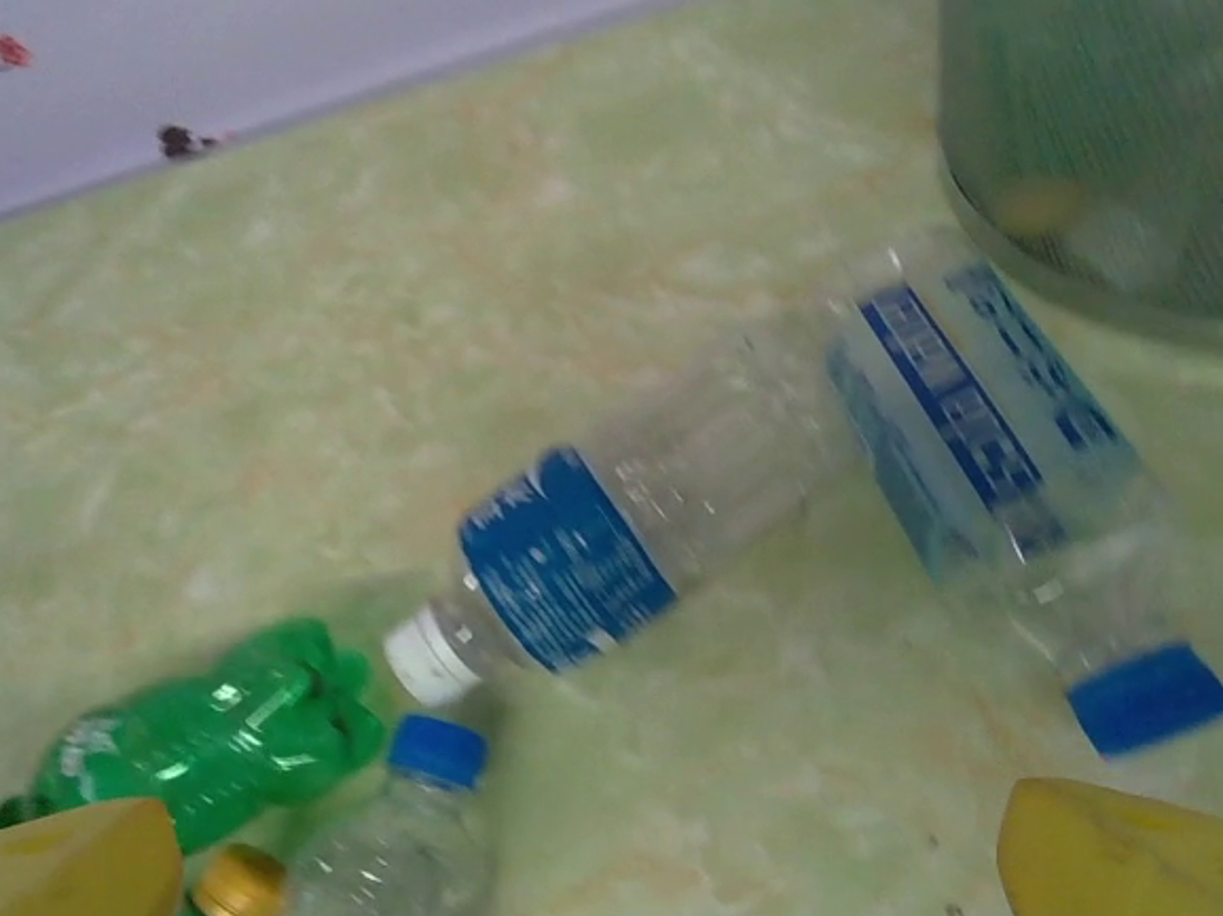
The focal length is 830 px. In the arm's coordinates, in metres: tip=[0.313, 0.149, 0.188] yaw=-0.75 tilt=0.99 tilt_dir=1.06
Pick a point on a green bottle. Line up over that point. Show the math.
Green bottle: at (252, 735)
Going straight down, the gripper lands at: (791, 911)
Error right in the image ≈ -0.153 m
Error up in the image ≈ 0.053 m
Image right, in the arm's axes = (cos(yaw), sin(yaw)) = (cos(-0.75), sin(-0.75)) = (0.732, -0.682)
Image up, in the arm's axes = (-sin(yaw), cos(yaw)) = (0.682, 0.732)
Move = error right × image right + error up × image up = -0.153 × (0.732, -0.682) + 0.053 × (0.682, 0.732) = (-0.076, 0.143) m
Goal = tip + move = (0.313, 0.149) + (-0.076, 0.143) = (0.237, 0.292) m
Length of the move = √((-0.076)² + 0.143²) = 0.162 m
Lined up before moving (within 0.02 m)? 0.162 ≥ 0.02, so no
